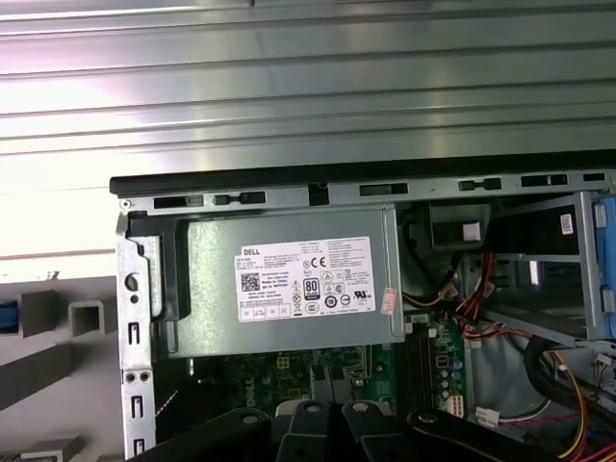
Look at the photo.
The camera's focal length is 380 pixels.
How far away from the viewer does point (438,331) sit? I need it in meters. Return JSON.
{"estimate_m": 0.355}

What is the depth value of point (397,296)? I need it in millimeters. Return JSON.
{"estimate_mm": 217}

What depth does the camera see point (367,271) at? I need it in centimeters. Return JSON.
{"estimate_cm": 21.7}

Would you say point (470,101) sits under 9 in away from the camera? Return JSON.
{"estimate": false}

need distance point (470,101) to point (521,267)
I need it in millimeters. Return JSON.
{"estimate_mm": 173}

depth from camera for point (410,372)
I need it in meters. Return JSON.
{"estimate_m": 0.350}

